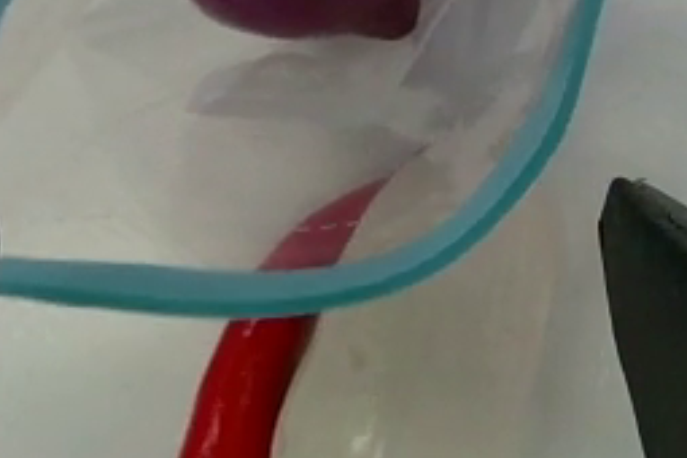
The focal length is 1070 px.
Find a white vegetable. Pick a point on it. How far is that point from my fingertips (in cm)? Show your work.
Where the fingertips would meet: at (293, 215), depth ≈ 14.9 cm
White vegetable: at (400, 440), depth ≈ 25.9 cm
Forward = object depth − fingertip depth = 25.9 − 14.9 = 11.0 cm
Right of the fingertips ≈ 2.2 cm
Down from the fingertips ≈ 6.9 cm
Straight-line distance = √(forward² + right² + down²) = √(11.0² + 2.2² + 6.9²) = 13.2 cm
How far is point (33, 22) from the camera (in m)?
0.36
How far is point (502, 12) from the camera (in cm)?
31.1
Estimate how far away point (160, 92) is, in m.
0.34
